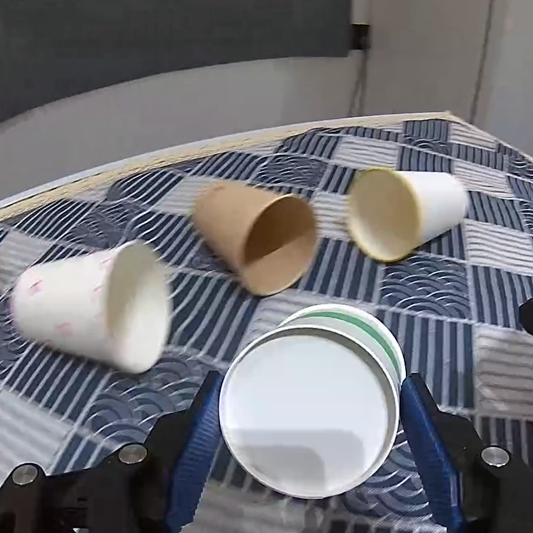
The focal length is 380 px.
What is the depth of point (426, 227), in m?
0.271
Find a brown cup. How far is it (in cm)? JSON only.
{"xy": [262, 243], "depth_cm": 29.9}
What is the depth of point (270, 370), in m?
0.110
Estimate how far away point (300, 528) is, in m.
0.154
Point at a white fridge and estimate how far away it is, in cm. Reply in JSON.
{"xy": [480, 12], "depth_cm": 66.2}
